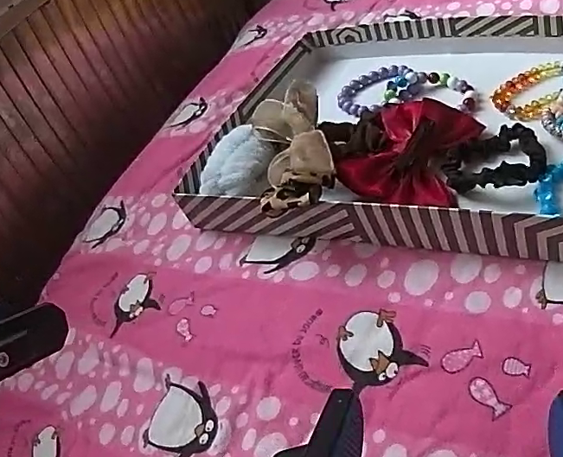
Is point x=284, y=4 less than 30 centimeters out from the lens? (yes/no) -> No
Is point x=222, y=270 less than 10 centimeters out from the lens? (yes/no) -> No
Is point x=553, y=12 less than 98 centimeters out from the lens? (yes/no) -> Yes
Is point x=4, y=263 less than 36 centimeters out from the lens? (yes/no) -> No
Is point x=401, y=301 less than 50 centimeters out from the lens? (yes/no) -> Yes
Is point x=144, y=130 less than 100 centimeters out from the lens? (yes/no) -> Yes
